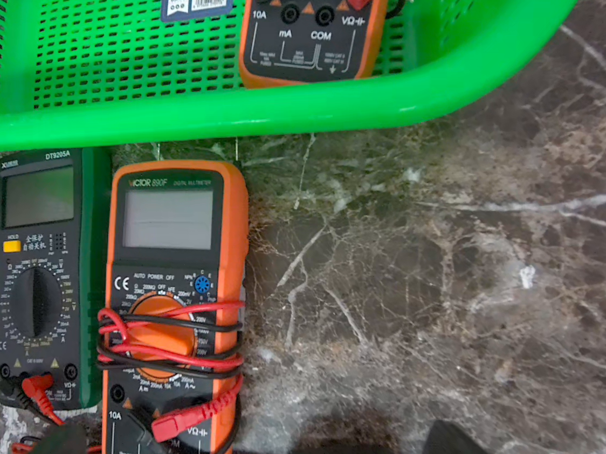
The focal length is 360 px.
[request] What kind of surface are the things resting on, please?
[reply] They are on a dark brown and grey marble-patterned surface with pale veins.
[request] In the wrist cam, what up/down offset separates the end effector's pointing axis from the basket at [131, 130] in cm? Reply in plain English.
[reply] It's 5.8 cm up.
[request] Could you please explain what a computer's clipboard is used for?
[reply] It temporarily holds copied or cut data so that it can be pasted somewhere else.
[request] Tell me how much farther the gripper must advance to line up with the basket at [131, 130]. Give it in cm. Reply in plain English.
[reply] 9.2 cm.
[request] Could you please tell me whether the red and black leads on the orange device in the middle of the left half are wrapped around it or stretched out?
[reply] Wrapped around it
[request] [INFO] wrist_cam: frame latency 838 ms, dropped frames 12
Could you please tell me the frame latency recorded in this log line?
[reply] The recorded frame latency is 838 ms.
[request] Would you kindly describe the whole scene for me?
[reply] Two digital multimeters, one dark green and one orange, lie side by side on the left with red and black test leads. Above them is a bright green plastic basket holding another orange-edged meter, which is only partly in view. The right side is mostly bare, with some dark shapes along the bottom edge.
